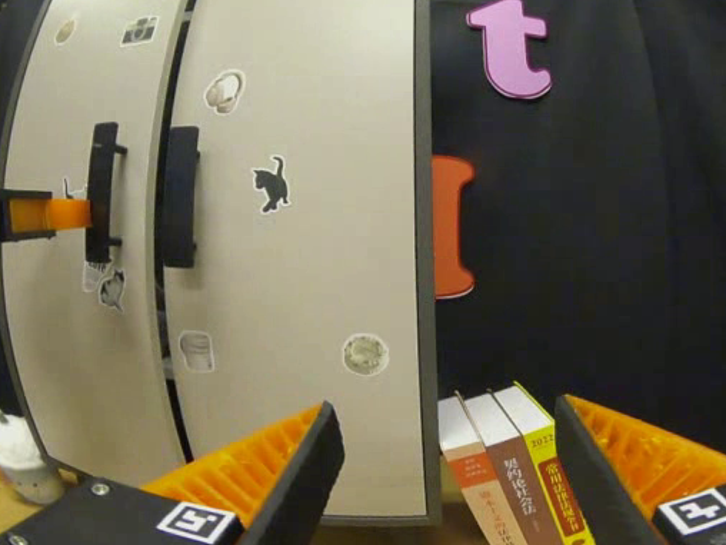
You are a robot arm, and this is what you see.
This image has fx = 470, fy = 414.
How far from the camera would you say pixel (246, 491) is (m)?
0.109 metres
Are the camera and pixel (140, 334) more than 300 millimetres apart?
Yes
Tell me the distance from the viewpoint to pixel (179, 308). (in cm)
44.5 centimetres
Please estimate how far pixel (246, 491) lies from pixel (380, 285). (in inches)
13.0 inches
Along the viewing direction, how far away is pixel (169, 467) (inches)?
17.3 inches
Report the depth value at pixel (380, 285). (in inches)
16.9 inches
